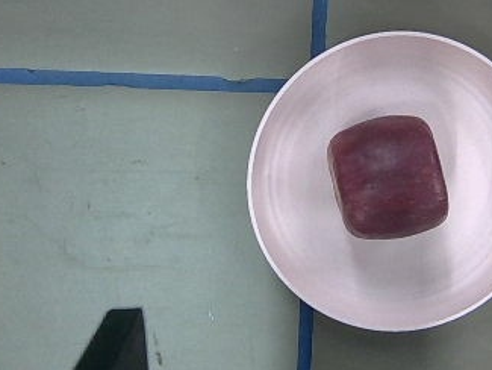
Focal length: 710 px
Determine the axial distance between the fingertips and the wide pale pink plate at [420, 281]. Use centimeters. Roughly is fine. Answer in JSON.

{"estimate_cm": 31}

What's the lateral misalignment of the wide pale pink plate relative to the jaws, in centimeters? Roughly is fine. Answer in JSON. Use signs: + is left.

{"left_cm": -6}

